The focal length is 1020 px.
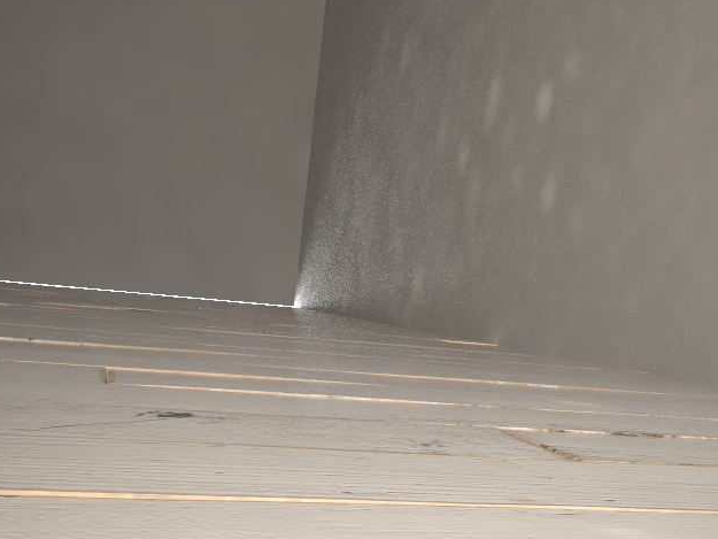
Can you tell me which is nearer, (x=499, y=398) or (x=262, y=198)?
(x=499, y=398)

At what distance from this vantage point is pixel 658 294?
1.93 metres

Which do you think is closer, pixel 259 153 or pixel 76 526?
pixel 76 526

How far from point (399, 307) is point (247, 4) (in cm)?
261

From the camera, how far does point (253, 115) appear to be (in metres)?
5.58

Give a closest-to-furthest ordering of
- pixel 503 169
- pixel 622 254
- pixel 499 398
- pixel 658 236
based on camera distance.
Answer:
pixel 499 398
pixel 658 236
pixel 622 254
pixel 503 169

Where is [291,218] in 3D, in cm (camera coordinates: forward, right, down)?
(563, -37, -28)

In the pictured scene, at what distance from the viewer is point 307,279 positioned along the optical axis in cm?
532

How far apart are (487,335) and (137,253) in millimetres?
3061

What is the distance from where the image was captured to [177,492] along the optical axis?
482 mm

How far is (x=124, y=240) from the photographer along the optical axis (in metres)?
5.42

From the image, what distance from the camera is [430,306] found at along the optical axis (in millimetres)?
3299

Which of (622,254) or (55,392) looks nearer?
(55,392)

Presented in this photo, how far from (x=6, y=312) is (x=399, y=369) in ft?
3.30

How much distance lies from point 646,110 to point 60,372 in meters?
1.43

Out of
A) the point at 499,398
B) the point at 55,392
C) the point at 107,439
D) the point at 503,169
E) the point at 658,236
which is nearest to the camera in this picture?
the point at 107,439

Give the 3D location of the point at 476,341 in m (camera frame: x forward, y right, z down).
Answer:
(2.69, 0.31, 0.19)

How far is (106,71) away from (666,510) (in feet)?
17.1

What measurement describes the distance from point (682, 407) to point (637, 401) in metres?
0.05

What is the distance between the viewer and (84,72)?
17.6 feet

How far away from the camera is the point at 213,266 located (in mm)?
5528

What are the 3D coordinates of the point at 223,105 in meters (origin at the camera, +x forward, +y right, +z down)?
(5.54, -0.73, -0.89)

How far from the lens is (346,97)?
4.86 m
